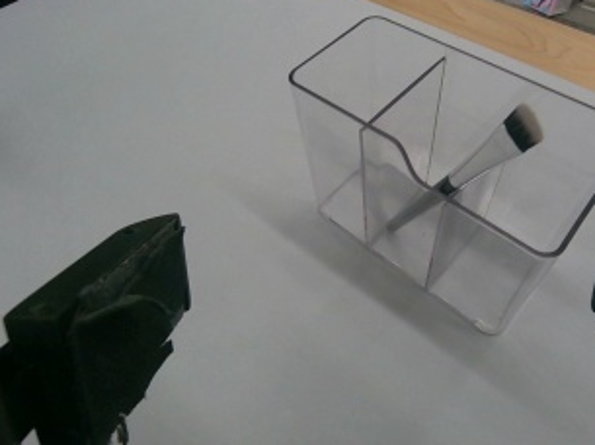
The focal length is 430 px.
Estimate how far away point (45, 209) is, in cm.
27.9
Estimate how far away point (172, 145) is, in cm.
30.5
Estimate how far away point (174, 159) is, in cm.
29.7
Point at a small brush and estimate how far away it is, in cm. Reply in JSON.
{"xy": [517, 135], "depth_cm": 10.9}
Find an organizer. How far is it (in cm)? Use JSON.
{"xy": [402, 100], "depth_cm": 18.2}
